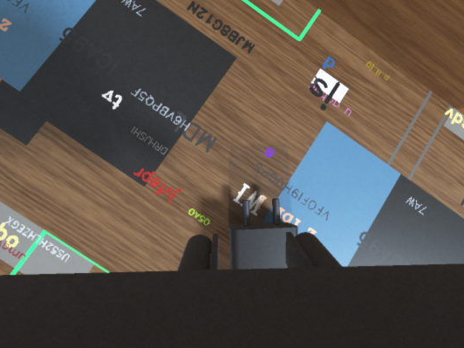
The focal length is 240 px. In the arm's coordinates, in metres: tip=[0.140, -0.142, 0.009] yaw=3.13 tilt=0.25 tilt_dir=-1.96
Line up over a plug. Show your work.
Plug: pixel (259, 240)
Going straight down, the gripper lands at: (238, 231)
Error right in the image ≈ 0.012 m
Error up in the image ≈ -0.006 m
Image right, in the arm's axes = (cos(yaw), sin(yaw)) = (cos(3.13), sin(3.13)) = (-1.000, 0.012)
Image up, in the arm's axes = (-sin(yaw), cos(yaw)) = (-0.012, -1.000)
Move = error right * image right + error up * image up = 0.012 * (-1.000, 0.012) + (-0.006) * (-0.012, -1.000) = (-0.012, 0.006) m
Goal = tip + move = (0.140, -0.142) + (-0.012, 0.006) = (0.128, -0.136) m
Length of the move = sqrt((-0.012)^2 + 0.006^2) = 0.013 m
Lined up before moving (within 0.02 m)? 0.013 < 0.02, so yes
